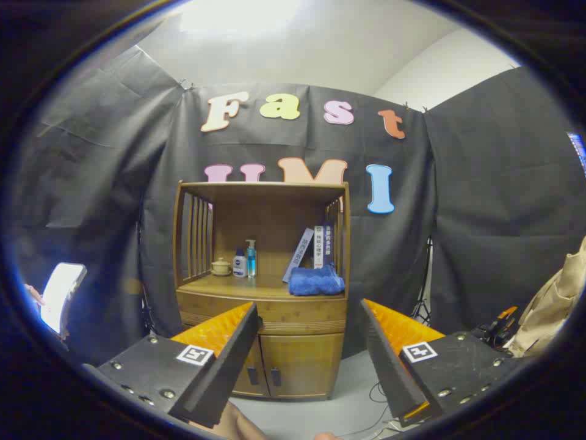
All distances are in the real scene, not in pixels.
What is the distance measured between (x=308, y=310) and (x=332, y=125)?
1102 millimetres

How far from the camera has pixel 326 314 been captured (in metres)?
0.537

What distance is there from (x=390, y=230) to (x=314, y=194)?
0.541 m

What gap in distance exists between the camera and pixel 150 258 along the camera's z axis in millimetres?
822

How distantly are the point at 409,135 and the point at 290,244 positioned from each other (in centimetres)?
115.3

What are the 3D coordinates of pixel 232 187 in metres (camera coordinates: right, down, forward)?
(-0.208, -0.127, 0.660)

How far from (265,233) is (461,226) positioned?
1.068m

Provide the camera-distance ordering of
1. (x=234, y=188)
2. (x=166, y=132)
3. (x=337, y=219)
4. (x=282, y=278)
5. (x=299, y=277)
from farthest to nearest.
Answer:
(x=166, y=132) → (x=282, y=278) → (x=337, y=219) → (x=234, y=188) → (x=299, y=277)

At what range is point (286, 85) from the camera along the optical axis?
42.56 inches

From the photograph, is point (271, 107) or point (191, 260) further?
point (271, 107)

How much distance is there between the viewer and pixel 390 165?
104.1cm

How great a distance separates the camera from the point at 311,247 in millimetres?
821

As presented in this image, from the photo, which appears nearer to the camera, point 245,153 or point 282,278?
point 282,278

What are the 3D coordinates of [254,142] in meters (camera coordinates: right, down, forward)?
(-0.213, -0.479, 0.998)

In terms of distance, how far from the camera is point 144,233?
82.8 centimetres

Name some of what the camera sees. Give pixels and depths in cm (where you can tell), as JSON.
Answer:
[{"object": "beige cloth", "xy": [558, 305]}, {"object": "wooden cabinet", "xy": [263, 293], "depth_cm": 59.6}, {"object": "clear blue pump bottle", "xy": [251, 258]}, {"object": "tripod", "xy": [422, 293], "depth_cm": 104.1}, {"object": "countertop", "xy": [238, 285], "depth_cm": 68.7}, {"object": "small lidded cup", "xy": [221, 266], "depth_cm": 81.3}]

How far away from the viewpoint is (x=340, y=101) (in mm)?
1092

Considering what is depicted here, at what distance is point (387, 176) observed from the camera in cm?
102.8
